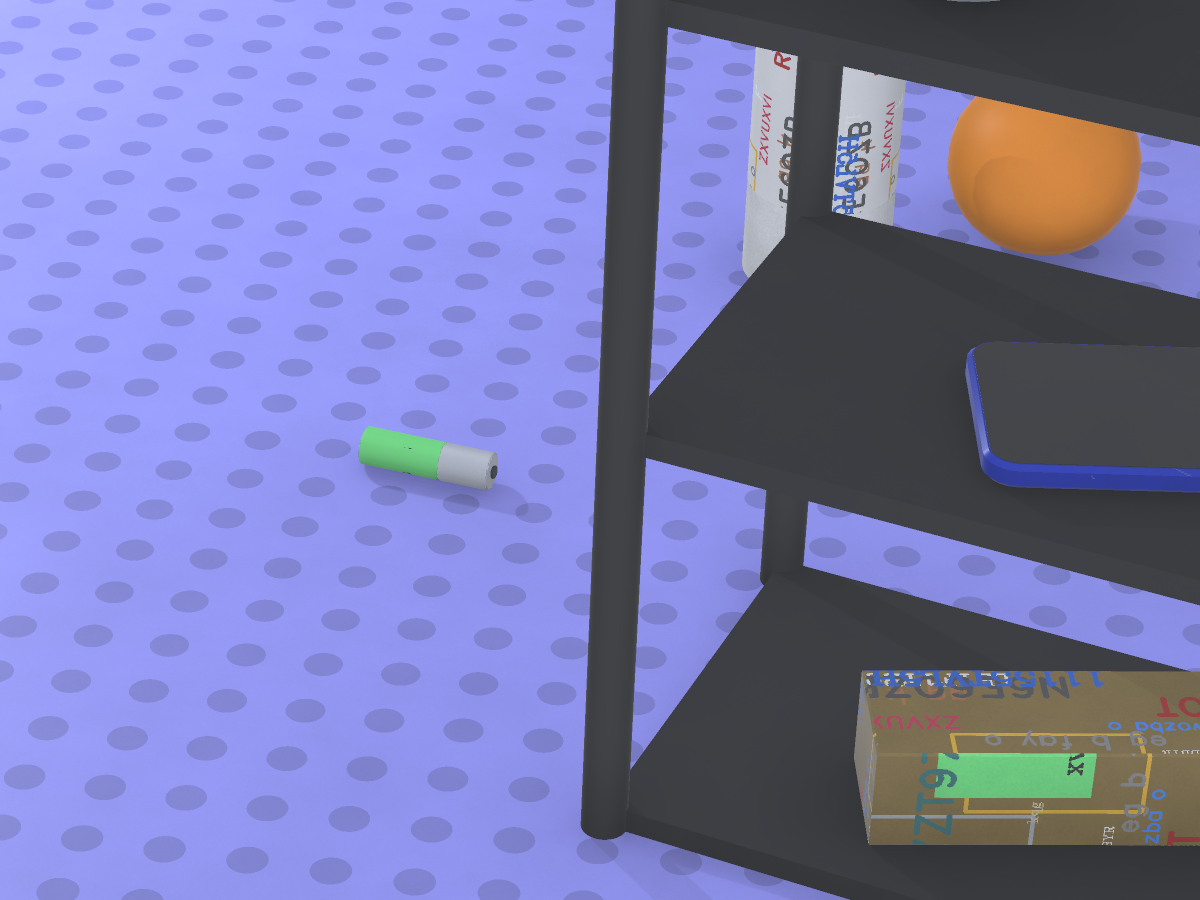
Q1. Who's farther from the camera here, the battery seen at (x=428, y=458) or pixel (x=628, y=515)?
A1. The battery seen at (x=428, y=458).

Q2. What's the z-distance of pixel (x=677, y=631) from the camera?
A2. 4.1 ft.

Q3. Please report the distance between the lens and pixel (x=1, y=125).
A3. 5.1 ft.

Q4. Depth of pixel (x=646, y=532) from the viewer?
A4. 4.3 ft.

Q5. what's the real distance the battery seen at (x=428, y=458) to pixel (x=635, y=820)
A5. 0.7 ft.

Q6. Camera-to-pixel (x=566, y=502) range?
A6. 4.3 ft.

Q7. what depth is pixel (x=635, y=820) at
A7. 3.8 ft.

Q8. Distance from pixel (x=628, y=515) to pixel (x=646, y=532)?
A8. 0.7 ft.

